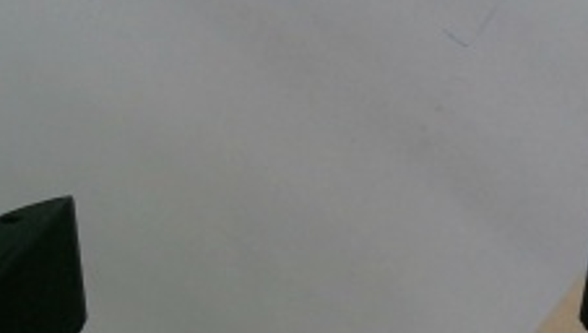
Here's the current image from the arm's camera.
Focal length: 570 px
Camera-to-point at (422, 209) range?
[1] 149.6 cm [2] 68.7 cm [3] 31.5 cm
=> 3
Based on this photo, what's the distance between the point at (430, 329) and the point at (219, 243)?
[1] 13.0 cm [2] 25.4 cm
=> 1
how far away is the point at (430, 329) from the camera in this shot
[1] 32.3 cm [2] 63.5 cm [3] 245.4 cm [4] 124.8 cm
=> 1
